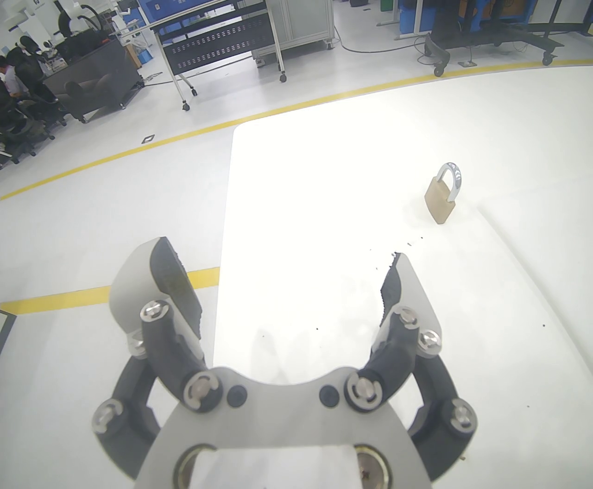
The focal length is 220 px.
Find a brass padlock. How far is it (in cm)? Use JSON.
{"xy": [439, 199], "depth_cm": 23.9}
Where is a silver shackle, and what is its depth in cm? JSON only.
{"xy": [445, 167], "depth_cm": 22.3}
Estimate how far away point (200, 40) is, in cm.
195.3
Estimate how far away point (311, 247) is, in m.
0.265
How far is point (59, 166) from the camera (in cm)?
223.3
